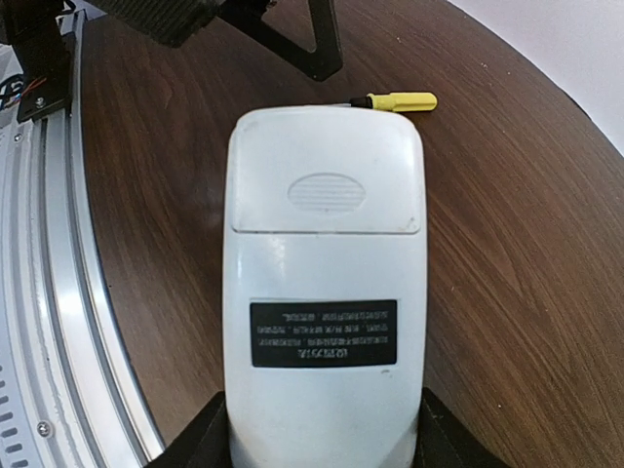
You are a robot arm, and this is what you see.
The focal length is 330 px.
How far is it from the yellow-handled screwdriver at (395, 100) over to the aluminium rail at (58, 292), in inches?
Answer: 12.9 inches.
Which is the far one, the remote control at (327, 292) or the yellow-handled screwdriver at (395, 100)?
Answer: The yellow-handled screwdriver.
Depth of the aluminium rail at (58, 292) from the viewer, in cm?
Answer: 17.8 centimetres.
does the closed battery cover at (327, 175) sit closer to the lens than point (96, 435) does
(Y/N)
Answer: Y.
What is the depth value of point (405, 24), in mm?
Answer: 435 millimetres.
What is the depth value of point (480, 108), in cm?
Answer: 34.4 centimetres.
